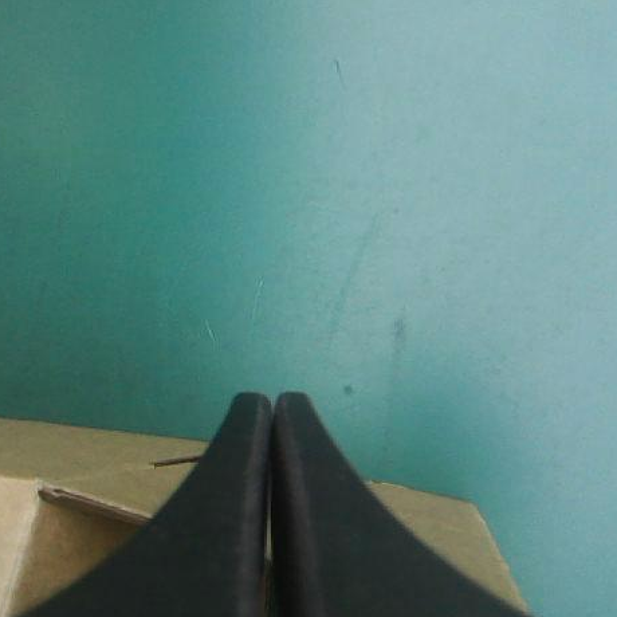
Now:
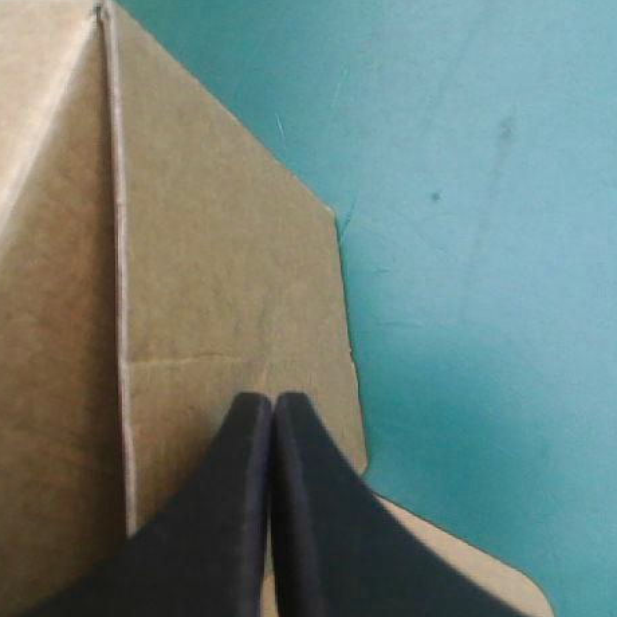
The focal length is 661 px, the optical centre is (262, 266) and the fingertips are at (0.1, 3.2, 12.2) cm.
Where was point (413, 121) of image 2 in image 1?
[323, 323]
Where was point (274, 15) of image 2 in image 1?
[195, 238]
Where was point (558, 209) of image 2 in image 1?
[450, 396]
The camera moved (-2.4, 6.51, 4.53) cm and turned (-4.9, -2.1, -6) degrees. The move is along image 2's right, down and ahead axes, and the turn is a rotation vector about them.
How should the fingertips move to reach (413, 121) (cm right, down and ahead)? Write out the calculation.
Same point in image 1: (323, 323)
Lens distortion: small
Corrected for the turn = (323, 323) rotated by (4.9, 2.1, 6) degrees = (344, 274)
Disparity in y = 274 - 121 = 153 px
Pixels from centre = 274 - 266 = 8 px
Depth = (focal length · move down - pixels from centre · move ahead) / disparity = (661 · 6.51 - 8 · 4.53) / 153 = (4303.11 - 36.24) / 153 = 4266.87 / 153 = 27.9 cm
Right of the camera = (x - centre x) · depth / focal length = (413 - 262) · 27.9 / 661 = 6.4 cm
Down from the camera = (y - centre y) · depth / focal length = (121 - 266) · 27.9 / 661 = -6.1 cm
From the fingertips = (right, down, depth) - fingertips = (6.4, -6.1, 27.9) - (0.1, 3.2, 12.2) = (6.3, -9.3, 15.7) cm
Would closing now pinch that exact spot? no
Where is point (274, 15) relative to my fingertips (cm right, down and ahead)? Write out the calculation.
Same point in image 1: (195, 238)
Lens distortion: small
Corrected for the turn = (195, 238) rotated by (4.9, 2.1, 6) degrees = (225, 176)
Disparity in y = 176 - 15 = 161 px
Pixels from centre = 176 - 266 = -90 px
Depth = (focal length · move down - pixels from centre · move ahead) / disparity = (661 · 6.51 - (-90) · 4.53) / 161 = (4303.11 - (-407.7)) / 161 = 4710.81 / 161 = 29.3 cm
Right of the camera = (x - centre x) · depth / focal length = (274 - 262) · 29.3 / 661 = 0.5 cm
Down from the camera = (y - centre y) · depth / focal length = (15 - 266) · 29.3 / 661 = -11.1 cm
From the fingertips = (right, down, depth) - fingertips = (0.5, -11.1, 29.3) - (0.1, 3.2, 12.2) = (0.4, -14.3, 17.1) cm
Would closing now pinch that exact spot? no
